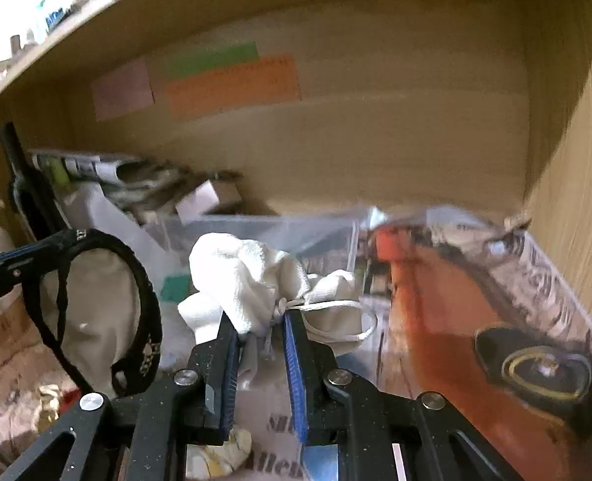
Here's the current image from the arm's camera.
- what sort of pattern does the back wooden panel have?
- a light wood grain
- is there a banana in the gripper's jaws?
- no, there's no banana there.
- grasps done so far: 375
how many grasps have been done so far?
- 375 grasps
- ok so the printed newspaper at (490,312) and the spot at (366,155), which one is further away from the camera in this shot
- The spot at (366,155).
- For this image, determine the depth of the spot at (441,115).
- Approximately 32.9 centimeters.
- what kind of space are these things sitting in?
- they're inside a wooden cabinet or shelf space with printed paper under them.
